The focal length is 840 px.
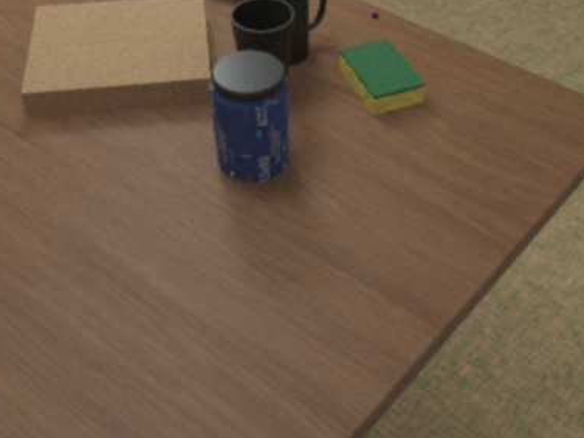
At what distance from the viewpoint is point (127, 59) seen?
1086 millimetres

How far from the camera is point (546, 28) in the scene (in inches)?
94.16

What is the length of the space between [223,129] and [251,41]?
145 millimetres

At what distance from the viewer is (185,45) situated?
1107 millimetres

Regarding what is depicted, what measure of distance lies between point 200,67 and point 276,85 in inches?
8.31

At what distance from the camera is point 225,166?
970mm

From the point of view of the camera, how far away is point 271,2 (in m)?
1.052

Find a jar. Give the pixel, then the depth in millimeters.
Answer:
(250, 115), 900 millimeters

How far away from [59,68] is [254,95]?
32.5 centimetres

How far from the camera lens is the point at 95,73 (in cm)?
106.6

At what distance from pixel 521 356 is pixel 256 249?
0.886 meters

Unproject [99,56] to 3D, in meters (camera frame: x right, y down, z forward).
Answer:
(-0.250, -0.211, 1.092)

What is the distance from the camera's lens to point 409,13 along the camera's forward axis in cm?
245.7

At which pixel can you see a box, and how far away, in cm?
[116, 56], 109.2 cm

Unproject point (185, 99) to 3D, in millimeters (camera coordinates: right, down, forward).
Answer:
(-137, -153, 1076)

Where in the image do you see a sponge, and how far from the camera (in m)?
(381,76), 1.066 m

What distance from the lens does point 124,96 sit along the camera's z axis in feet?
3.483
